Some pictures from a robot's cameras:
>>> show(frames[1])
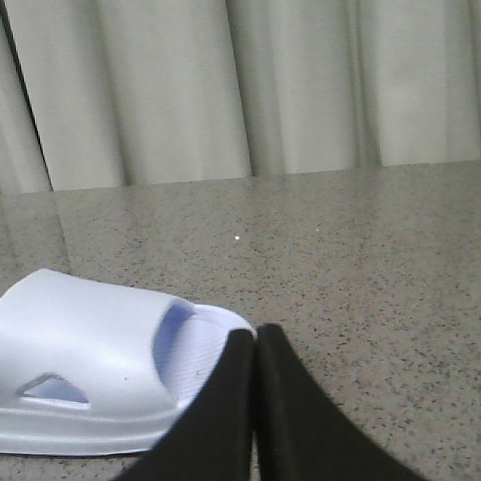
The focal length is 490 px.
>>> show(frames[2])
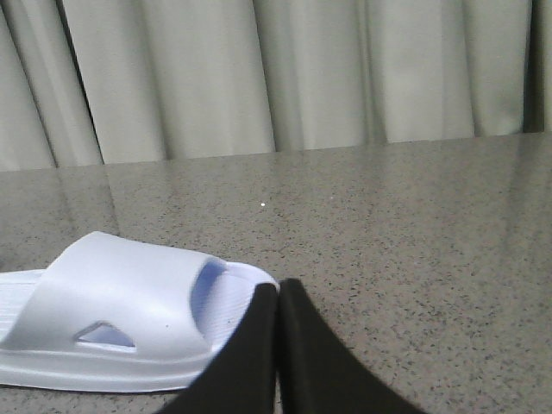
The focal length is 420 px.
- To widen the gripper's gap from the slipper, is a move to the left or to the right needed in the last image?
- right
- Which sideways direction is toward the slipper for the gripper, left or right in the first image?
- left
